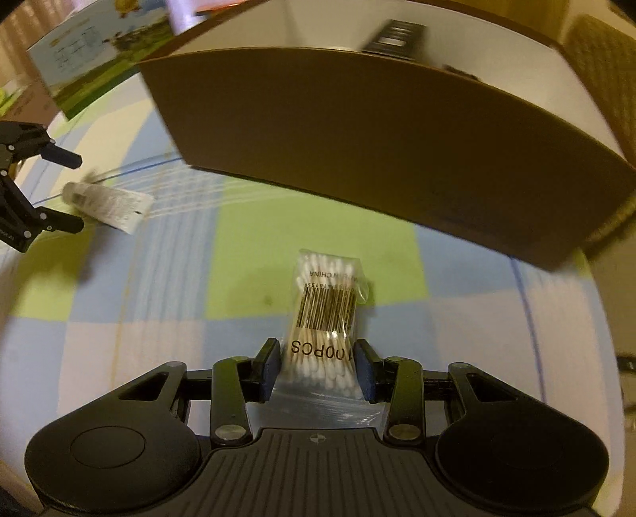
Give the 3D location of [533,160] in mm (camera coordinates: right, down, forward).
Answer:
(110, -58, 113)

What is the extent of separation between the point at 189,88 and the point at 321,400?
0.21m

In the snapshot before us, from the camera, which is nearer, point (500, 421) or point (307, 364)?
point (500, 421)

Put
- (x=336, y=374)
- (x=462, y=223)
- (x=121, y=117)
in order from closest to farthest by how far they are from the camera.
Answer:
1. (x=336, y=374)
2. (x=462, y=223)
3. (x=121, y=117)

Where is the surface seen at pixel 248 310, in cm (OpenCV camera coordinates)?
(-4.3, 2.2, 18.4)

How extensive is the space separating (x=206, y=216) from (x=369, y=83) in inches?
6.26

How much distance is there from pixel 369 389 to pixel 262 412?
0.07m

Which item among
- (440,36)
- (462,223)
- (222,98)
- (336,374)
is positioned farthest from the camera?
(440,36)

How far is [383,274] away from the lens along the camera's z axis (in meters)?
0.19

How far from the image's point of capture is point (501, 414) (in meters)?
0.06

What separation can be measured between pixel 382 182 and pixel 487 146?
7.3 centimetres

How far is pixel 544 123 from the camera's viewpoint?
0.304 ft

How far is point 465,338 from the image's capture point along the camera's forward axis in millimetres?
164

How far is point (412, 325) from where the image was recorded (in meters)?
0.17

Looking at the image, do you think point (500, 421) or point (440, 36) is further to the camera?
point (440, 36)

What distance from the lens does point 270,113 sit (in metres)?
0.16

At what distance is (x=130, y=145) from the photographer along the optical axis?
0.933ft

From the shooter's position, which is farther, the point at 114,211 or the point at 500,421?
the point at 114,211

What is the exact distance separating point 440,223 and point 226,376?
170 millimetres

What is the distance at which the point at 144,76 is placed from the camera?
15.4 centimetres

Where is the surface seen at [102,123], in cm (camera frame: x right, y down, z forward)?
(-33.4, -23.6, 32.8)

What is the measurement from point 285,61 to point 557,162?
0.15 meters

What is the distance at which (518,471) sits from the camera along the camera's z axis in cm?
3.7
